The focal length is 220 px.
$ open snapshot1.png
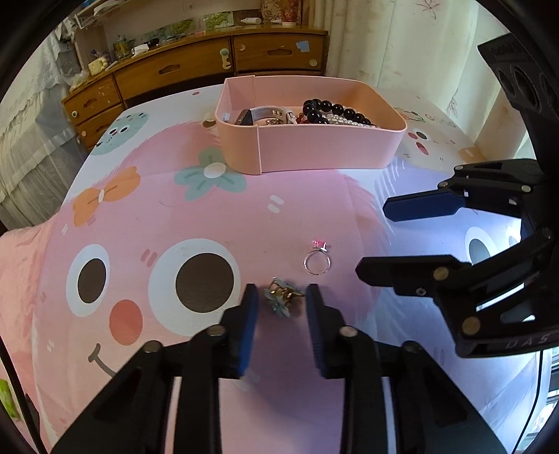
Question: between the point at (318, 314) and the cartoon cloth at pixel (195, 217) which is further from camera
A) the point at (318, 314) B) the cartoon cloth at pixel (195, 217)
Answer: B

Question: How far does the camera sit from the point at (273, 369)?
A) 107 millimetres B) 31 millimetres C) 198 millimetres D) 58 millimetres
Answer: A

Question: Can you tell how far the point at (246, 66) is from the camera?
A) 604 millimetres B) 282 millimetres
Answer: A

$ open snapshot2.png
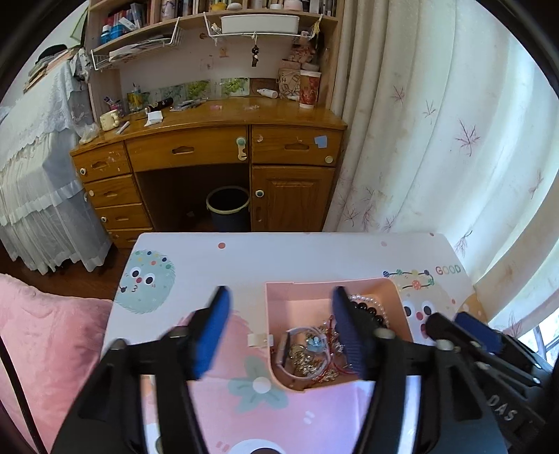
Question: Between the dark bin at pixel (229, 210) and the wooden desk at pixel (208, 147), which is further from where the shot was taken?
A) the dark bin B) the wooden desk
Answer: A

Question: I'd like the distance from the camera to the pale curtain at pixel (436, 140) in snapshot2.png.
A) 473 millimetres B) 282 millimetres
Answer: B

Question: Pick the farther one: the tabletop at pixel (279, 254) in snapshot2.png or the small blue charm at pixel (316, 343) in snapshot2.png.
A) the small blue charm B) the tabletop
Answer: B

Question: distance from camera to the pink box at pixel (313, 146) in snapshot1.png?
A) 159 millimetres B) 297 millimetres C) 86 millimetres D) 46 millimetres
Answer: A

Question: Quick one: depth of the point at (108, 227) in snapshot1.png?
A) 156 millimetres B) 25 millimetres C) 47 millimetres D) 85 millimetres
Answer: A

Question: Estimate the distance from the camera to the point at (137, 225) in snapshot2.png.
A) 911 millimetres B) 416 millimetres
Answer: A

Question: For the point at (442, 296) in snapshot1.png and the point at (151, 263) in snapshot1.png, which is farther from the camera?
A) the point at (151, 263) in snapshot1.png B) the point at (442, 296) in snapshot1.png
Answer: A

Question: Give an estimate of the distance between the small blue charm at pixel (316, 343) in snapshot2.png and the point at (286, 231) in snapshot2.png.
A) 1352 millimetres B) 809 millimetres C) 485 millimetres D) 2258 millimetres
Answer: B

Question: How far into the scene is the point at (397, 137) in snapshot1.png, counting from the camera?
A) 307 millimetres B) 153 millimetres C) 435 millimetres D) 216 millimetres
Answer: B

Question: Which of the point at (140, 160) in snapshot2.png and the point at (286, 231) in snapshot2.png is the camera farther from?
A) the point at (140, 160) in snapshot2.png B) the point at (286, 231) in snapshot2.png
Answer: B

